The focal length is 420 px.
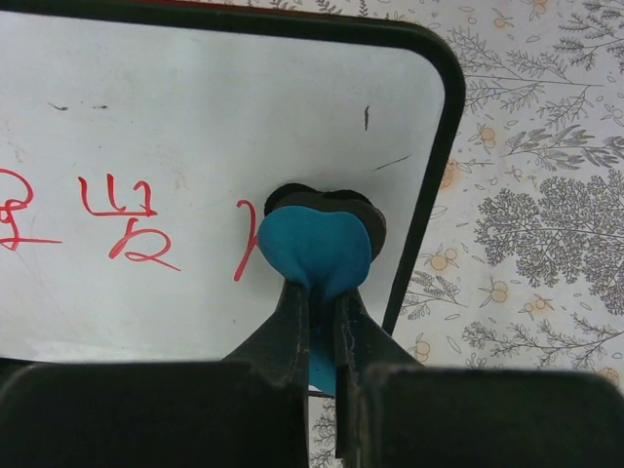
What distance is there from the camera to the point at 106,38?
119 mm

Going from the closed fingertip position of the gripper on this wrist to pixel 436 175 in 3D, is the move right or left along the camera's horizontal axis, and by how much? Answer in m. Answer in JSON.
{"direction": "right", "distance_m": 0.034}

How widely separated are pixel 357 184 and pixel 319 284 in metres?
0.035

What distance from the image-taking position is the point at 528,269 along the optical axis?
0.963 ft

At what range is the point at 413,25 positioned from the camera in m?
0.105

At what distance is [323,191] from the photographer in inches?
5.56

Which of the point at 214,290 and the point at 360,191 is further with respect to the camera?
the point at 214,290

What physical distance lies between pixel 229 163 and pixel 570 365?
273 millimetres

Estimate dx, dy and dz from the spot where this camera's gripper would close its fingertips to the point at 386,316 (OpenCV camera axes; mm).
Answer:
(26, 15, 24)

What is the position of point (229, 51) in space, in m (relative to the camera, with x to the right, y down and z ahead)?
(-0.022, -0.050, 0.116)

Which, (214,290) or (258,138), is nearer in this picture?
(258,138)

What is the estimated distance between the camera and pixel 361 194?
0.137 m

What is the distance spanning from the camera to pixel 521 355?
282 mm

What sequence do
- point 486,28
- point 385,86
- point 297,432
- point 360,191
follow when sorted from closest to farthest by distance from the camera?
point 297,432 → point 385,86 → point 360,191 → point 486,28

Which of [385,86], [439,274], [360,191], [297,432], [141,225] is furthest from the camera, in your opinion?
[439,274]

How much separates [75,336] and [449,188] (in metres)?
0.255

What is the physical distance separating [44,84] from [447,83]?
12.0 centimetres

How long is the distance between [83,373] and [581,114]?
37.6 centimetres

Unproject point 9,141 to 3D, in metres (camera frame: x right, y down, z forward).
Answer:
(-0.105, -0.032, 0.150)

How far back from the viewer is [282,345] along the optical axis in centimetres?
8.7

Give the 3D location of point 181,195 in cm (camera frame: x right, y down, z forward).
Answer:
(-4.7, -1.4, 15.4)

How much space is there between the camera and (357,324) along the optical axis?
9.9 cm

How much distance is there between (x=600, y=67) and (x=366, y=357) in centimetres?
36.2

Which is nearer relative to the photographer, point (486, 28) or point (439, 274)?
point (439, 274)

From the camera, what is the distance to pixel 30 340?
0.778ft

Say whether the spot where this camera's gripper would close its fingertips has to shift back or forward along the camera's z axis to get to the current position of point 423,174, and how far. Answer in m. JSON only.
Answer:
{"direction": "back", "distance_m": 0.019}

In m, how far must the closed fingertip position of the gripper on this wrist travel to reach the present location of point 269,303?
0.044
